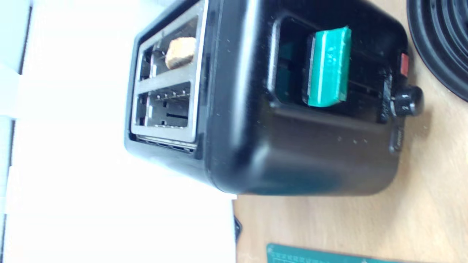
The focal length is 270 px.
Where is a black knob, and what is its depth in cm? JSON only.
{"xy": [407, 100], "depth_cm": 27.6}
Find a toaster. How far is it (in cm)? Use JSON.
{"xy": [292, 146], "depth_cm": 20.1}
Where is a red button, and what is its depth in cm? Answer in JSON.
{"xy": [404, 64], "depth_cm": 29.3}
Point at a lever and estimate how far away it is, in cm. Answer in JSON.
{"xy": [327, 67], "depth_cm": 19.2}
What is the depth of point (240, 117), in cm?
18.9
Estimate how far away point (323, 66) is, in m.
0.194
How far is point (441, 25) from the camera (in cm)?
28.8
